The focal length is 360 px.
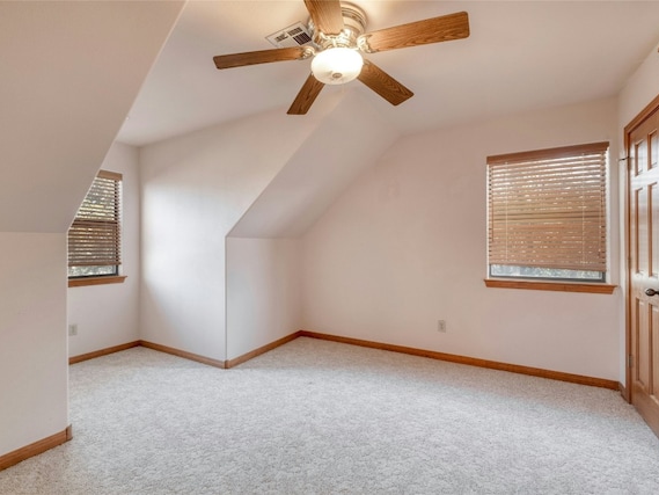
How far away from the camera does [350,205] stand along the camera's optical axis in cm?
421

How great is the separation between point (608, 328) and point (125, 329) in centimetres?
471

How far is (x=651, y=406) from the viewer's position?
2.38 meters

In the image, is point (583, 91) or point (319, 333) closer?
point (583, 91)

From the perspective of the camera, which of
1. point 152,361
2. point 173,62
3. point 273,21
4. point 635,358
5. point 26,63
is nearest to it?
point 26,63

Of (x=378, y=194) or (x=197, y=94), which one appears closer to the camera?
(x=197, y=94)

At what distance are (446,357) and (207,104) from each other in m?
3.27

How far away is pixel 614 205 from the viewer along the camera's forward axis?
298 centimetres

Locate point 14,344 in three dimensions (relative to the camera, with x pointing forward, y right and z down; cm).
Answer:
(190, -174, 54)

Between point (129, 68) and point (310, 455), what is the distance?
7.09ft

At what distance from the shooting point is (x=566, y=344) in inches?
125

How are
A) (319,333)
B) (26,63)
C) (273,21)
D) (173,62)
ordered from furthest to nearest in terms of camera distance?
(319,333) > (173,62) > (273,21) > (26,63)

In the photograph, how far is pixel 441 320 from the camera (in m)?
3.72

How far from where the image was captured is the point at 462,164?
11.7 ft

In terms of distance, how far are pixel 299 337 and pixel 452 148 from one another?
281 centimetres

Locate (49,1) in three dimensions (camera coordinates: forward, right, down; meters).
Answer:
(1.16, -0.94, -0.82)

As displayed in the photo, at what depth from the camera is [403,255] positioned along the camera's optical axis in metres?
3.91

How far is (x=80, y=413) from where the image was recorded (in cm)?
246

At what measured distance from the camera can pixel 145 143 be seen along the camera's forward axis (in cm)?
395

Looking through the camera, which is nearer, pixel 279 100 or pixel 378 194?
pixel 279 100

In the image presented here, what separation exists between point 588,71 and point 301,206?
102 inches

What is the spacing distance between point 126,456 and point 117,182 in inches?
118

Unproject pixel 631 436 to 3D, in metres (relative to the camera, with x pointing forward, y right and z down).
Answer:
(2.30, 1.87, 1.17)
